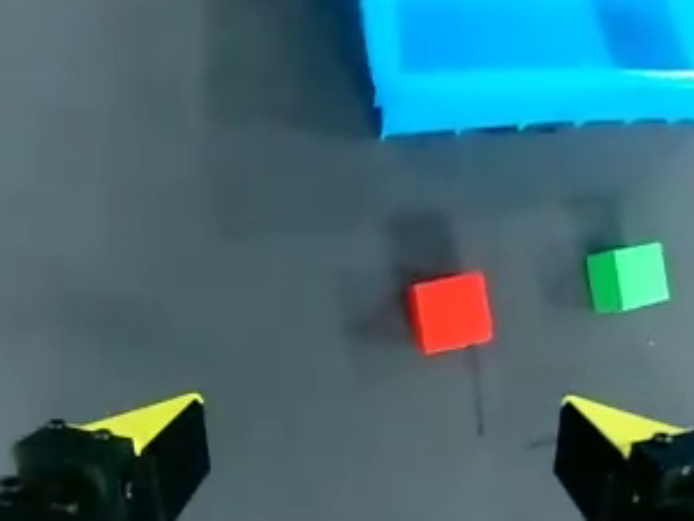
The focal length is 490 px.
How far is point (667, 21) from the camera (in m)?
0.264
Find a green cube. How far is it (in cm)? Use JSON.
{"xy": [628, 274], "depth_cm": 20.7}
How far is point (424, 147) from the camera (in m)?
0.238
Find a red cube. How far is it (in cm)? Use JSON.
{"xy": [449, 309], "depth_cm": 20.0}
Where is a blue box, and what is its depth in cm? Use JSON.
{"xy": [405, 96], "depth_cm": 17.5}
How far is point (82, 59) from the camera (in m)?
0.234
